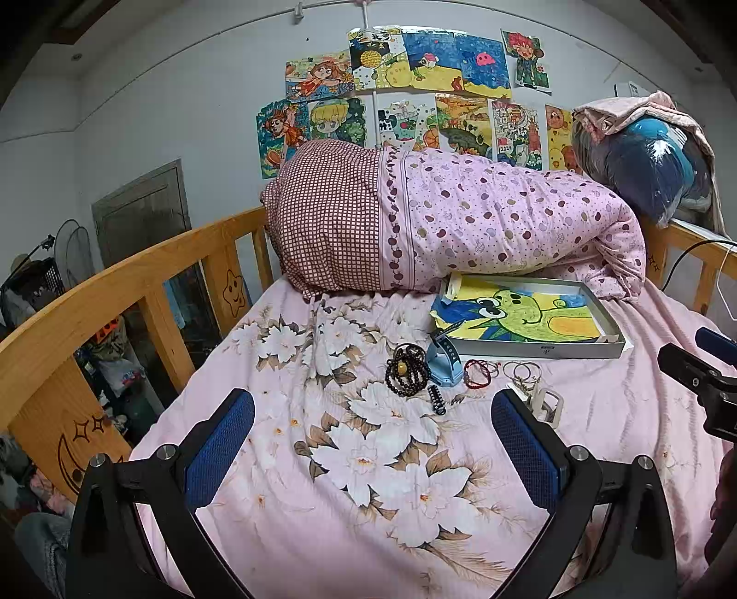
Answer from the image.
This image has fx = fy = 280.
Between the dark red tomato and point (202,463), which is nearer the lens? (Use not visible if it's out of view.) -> not visible
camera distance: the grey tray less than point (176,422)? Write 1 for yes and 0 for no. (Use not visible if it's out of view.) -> 0
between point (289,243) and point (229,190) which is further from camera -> point (229,190)
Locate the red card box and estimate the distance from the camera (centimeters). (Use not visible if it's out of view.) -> not visible
